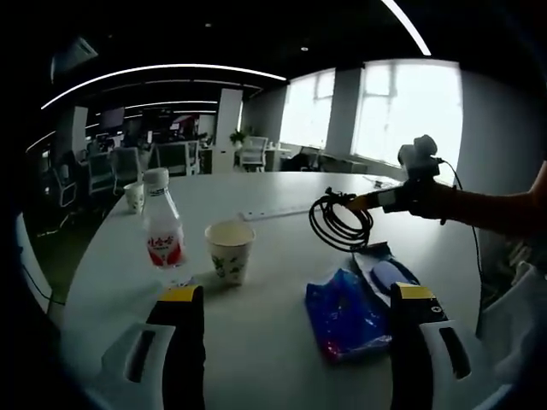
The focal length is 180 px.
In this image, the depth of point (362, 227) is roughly 29.6 centimetres.
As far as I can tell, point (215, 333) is 16.8 centimetres from the camera.
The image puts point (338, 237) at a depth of 43.6 centimetres.
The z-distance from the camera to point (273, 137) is 455.1 centimetres.
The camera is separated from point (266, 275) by 28.5 centimetres.
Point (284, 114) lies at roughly 414.0 centimetres from the camera.
